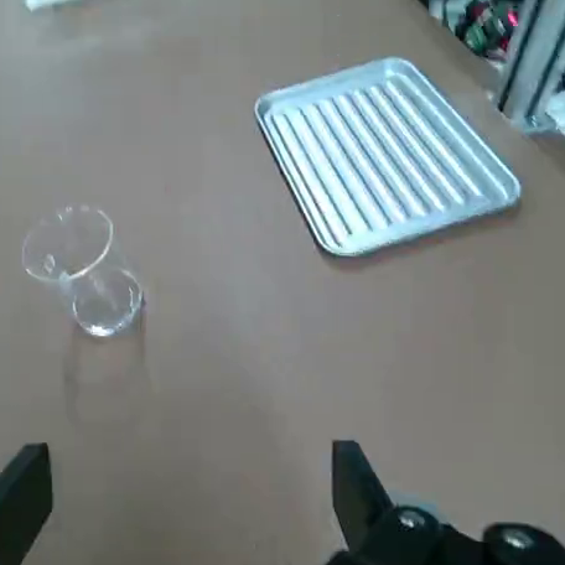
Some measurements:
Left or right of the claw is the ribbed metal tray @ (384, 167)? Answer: Right.
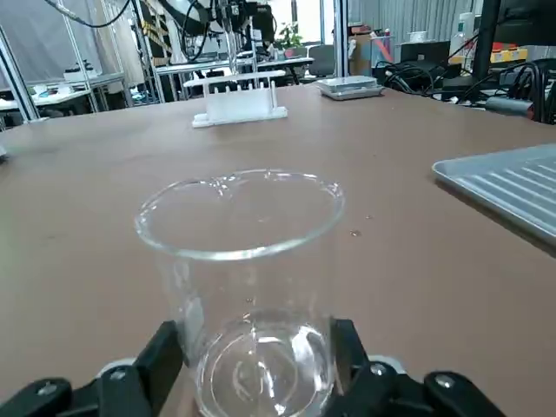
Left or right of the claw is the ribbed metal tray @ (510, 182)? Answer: Right.
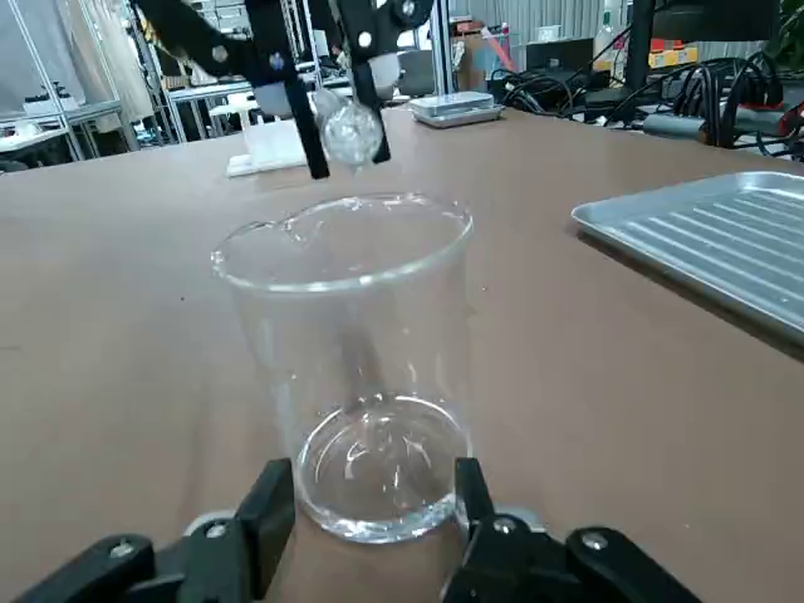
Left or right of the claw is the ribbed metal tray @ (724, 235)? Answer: Right.
